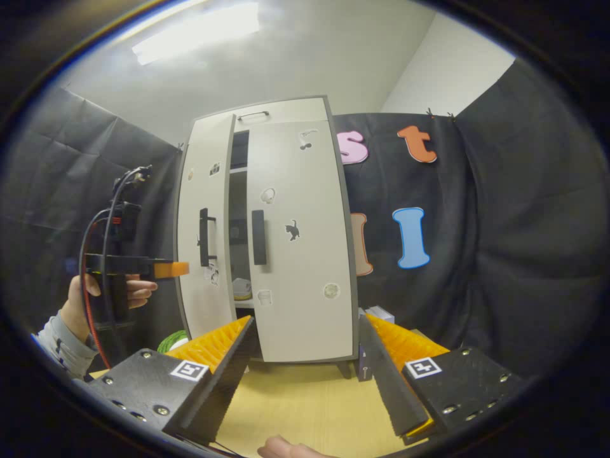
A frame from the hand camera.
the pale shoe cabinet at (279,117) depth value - 61.8 centimeters
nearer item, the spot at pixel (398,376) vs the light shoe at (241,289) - the spot at pixel (398,376)
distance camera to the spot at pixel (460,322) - 77.7 centimeters
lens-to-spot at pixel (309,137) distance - 56.6 centimeters
